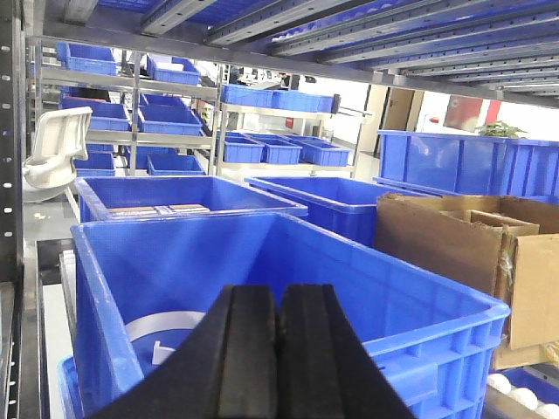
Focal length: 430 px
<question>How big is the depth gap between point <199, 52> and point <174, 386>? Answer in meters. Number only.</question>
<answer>1.048</answer>
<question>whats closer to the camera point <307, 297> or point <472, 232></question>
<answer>point <307, 297></answer>
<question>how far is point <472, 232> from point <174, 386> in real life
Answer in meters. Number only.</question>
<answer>0.645</answer>
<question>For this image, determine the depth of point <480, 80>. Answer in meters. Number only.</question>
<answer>1.533</answer>
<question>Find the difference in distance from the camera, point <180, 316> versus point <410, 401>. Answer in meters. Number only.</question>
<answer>0.345</answer>
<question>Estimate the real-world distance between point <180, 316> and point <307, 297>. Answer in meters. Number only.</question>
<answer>0.592</answer>
